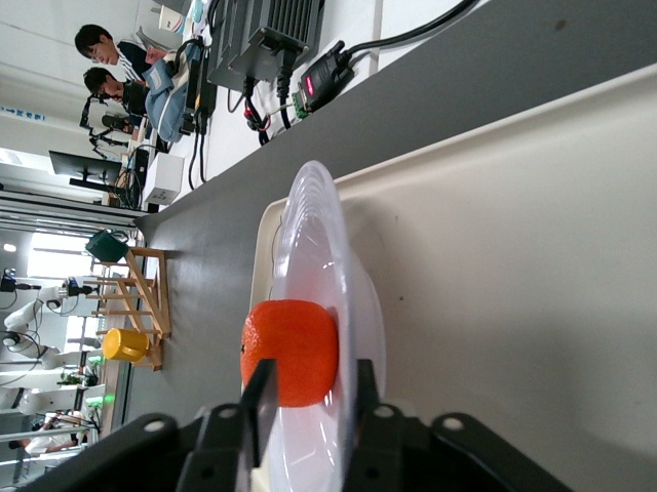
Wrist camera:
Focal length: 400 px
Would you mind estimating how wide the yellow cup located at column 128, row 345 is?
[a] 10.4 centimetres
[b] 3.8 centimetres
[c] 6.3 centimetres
[c] 6.3 centimetres
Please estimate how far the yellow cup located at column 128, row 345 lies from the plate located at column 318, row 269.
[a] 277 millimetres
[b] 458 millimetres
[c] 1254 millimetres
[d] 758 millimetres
[d] 758 millimetres
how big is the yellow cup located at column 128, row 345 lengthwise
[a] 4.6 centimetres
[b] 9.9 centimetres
[b] 9.9 centimetres
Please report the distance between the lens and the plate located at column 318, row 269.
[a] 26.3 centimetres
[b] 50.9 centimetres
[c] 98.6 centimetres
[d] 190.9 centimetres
[a] 26.3 centimetres
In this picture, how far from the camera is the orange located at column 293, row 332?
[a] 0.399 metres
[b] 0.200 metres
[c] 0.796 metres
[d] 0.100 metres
[b] 0.200 metres
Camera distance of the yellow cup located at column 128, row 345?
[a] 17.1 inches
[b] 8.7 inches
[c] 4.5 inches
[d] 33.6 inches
[d] 33.6 inches
